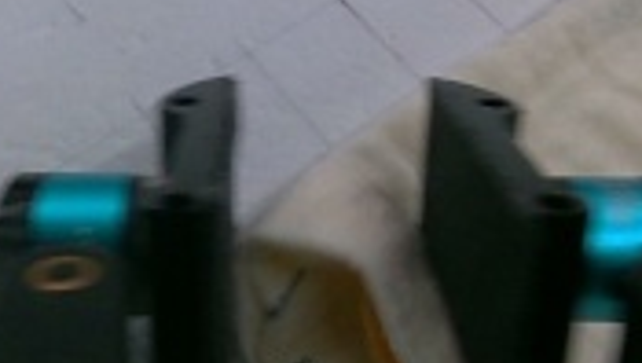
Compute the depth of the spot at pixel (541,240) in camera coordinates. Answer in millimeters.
74 mm, roughly.
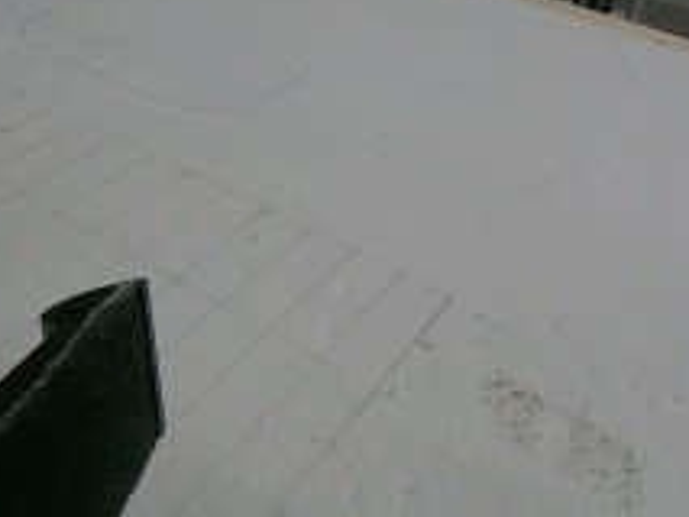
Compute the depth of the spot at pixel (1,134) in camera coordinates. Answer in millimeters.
293 mm, roughly.
